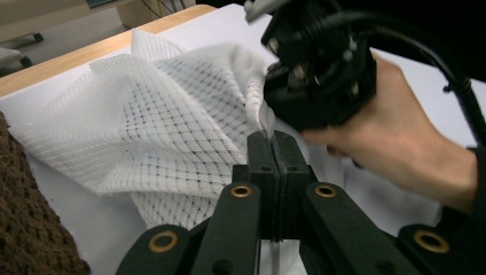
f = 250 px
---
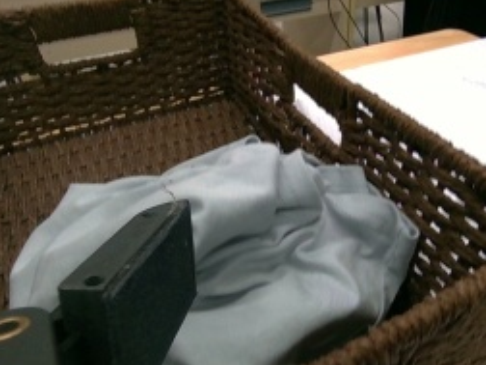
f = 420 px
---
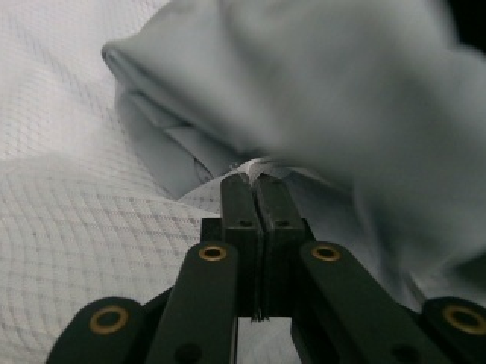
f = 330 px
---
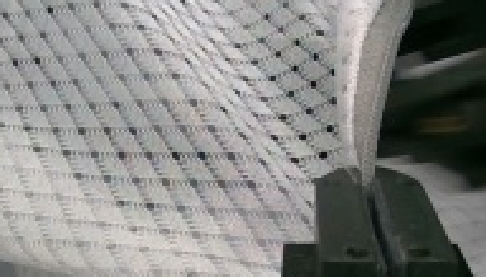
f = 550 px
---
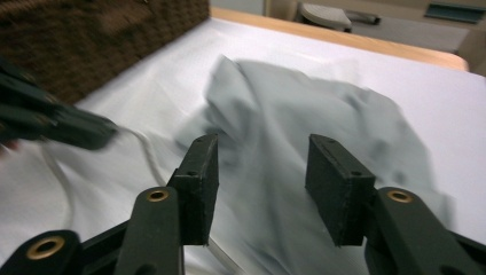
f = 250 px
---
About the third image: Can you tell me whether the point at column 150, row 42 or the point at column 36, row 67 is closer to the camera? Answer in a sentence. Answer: It looks like the point at column 150, row 42 is nearer.
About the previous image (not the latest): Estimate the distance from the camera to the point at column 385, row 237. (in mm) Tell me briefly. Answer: The depth is 83 millimeters.
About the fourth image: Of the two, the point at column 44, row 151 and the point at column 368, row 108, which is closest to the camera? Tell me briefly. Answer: The point at column 368, row 108 is nearer the lens.
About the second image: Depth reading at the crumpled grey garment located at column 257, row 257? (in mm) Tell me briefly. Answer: I'd estimate 183 millimeters.
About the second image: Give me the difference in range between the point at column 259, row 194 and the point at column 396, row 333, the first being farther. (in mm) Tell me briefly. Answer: 61 millimeters behind.
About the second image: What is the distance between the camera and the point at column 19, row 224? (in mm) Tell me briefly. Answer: It's about 336 millimeters away.
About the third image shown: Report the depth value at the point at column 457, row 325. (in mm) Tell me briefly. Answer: I'd say 58 millimeters.
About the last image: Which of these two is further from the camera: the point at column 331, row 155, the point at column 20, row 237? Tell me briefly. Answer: The farther one is the point at column 20, row 237.
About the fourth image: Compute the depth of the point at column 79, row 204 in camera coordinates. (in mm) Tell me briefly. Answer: 133 millimeters.
